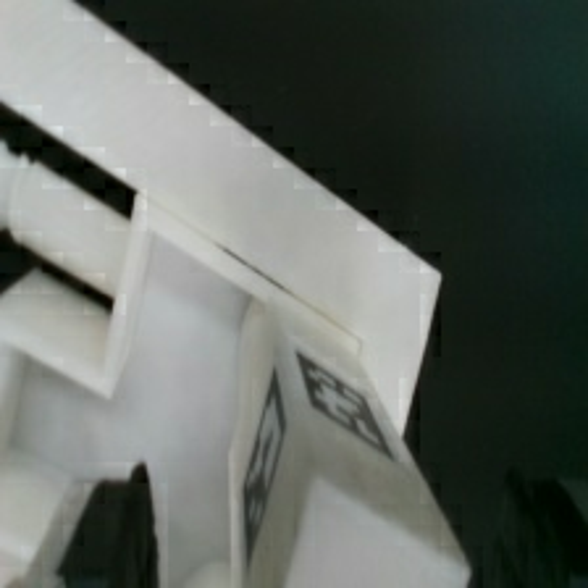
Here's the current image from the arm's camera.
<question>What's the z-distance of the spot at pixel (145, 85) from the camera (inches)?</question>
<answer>Around 4.4 in.</answer>
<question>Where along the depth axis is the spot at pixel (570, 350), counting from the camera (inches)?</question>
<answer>Roughly 7.2 in from the viewpoint.</answer>
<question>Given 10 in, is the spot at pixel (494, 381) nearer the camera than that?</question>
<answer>Yes.</answer>
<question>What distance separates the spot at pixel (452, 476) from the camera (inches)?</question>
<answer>Approximately 7.1 in.</answer>
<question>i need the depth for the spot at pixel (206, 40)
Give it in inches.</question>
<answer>About 5.5 in from the camera.</answer>
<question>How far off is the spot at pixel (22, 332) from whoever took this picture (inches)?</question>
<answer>Its depth is about 4.6 in.</answer>
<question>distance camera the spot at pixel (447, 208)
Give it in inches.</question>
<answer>It's about 6.5 in away.</answer>
